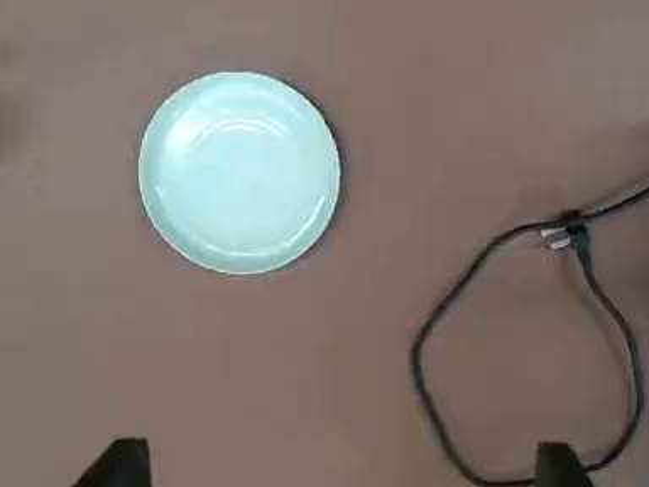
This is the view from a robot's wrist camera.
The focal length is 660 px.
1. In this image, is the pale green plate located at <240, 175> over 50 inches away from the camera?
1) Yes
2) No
2
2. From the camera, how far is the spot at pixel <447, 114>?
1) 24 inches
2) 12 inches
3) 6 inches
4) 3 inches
1
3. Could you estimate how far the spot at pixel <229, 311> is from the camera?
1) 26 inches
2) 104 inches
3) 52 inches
1
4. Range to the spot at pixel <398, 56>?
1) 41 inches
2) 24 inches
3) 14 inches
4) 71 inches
2
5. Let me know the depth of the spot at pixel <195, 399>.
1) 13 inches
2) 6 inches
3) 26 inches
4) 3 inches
3
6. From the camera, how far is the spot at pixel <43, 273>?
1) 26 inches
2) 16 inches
1
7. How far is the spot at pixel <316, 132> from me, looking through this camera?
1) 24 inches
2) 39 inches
1
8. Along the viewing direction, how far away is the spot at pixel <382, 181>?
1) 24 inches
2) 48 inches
1
